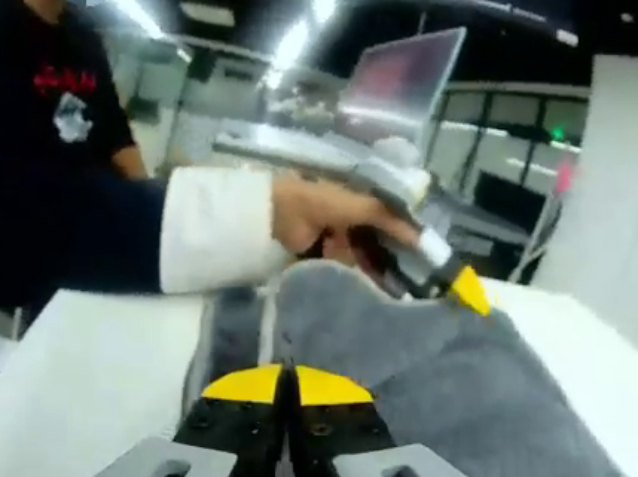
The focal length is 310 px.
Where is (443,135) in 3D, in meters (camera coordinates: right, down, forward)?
(1.901, -1.488, 4.294)

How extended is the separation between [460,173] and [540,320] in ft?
12.93

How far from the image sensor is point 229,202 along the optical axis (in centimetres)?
23.2

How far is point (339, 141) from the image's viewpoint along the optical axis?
1.976ft

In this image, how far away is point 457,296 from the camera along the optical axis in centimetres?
25.1

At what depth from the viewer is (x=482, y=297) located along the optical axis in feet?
0.83

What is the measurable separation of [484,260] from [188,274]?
243.9cm

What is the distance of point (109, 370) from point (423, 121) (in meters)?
0.43

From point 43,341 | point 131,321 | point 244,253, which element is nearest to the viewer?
point 43,341

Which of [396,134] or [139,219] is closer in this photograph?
[139,219]

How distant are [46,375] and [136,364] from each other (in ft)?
0.19

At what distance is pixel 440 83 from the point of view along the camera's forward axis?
0.37 metres

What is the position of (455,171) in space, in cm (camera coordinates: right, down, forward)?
(192.5, -89.7, 405.1)

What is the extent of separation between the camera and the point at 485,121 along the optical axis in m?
3.57

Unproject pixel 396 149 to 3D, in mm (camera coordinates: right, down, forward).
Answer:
(79, -88, 301)

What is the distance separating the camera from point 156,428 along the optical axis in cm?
12.8

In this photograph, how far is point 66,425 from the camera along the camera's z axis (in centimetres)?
9.8

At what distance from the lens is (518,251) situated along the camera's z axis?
89.61 inches

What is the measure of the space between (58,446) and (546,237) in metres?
2.81

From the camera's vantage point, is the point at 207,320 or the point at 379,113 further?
the point at 379,113

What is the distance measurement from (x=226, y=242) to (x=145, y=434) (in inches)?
5.82

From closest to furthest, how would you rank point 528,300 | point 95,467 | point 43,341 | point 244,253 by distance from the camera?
point 95,467 → point 43,341 → point 244,253 → point 528,300

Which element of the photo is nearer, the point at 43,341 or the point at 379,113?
the point at 43,341
